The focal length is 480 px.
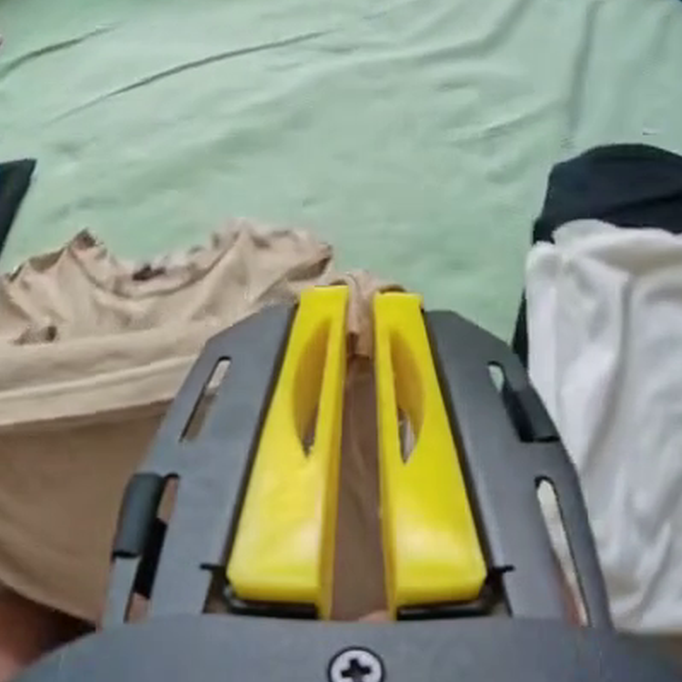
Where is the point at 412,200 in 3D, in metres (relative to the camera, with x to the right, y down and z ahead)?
(0.071, -0.140, 0.458)

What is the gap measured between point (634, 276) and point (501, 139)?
26.9 centimetres

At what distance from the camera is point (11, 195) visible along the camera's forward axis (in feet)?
1.674

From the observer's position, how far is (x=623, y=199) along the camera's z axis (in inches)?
13.28

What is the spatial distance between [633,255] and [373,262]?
22.5 centimetres

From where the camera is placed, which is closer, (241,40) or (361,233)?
(361,233)

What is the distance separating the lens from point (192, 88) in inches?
23.19

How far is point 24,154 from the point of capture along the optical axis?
1.880 ft

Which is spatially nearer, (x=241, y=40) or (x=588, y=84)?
(x=588, y=84)

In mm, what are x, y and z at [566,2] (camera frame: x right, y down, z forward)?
(380, -574, 627)

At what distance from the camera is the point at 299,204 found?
0.474 meters

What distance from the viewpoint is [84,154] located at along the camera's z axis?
0.550m

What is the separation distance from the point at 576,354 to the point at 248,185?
1.229 ft

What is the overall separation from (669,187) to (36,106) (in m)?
0.864

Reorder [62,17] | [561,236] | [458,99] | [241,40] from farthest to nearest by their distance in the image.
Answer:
[62,17] → [241,40] → [458,99] → [561,236]

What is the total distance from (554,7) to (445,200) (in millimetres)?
508

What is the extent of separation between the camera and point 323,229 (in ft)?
1.492

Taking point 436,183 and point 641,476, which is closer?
point 641,476

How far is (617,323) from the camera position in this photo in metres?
0.276

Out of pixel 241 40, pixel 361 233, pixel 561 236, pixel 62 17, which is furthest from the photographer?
pixel 62 17

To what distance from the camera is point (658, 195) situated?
1.061 ft

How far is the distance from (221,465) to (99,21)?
3.401 ft

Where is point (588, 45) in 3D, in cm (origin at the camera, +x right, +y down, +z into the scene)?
(36.7, -43.9, 56.5)
